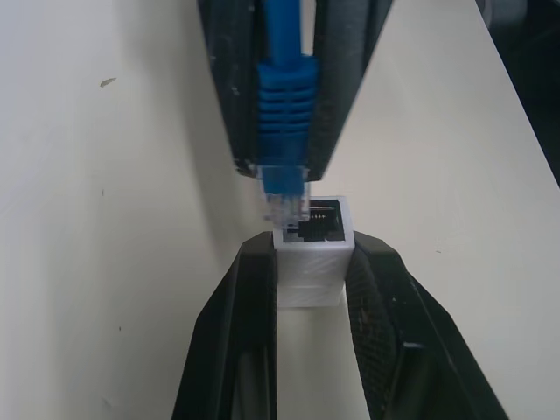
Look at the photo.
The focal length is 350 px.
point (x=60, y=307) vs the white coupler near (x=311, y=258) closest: the white coupler near (x=311, y=258)
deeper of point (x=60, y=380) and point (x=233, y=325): point (x=60, y=380)
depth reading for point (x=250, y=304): 0.07m
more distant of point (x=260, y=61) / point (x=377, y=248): point (x=377, y=248)
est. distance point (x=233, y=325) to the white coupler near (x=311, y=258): 0.03m
